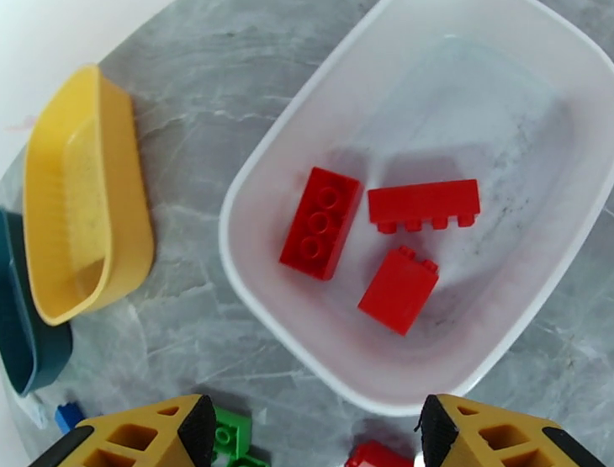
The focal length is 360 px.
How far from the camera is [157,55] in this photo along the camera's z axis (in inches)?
12.67

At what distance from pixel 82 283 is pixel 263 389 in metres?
0.23

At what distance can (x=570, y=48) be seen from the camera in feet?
0.46

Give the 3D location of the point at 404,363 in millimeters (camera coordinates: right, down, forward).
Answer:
(59, 79, 200)

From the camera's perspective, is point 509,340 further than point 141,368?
No

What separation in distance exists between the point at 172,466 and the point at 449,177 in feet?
0.70

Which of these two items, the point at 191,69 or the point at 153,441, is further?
the point at 191,69

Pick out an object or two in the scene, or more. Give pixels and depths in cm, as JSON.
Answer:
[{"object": "white tub", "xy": [231, 232], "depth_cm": 19.2}]

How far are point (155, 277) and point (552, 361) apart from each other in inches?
12.52

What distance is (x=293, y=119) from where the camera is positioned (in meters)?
0.19

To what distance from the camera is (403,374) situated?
0.599 feet

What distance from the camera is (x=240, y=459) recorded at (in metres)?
0.23

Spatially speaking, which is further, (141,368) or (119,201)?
(141,368)

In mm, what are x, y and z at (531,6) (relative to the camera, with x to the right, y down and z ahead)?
(132, -136, 140)

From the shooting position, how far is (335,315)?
225 millimetres

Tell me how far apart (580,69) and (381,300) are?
0.19 metres

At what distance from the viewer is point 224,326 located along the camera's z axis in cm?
26.2

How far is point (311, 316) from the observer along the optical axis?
203 mm
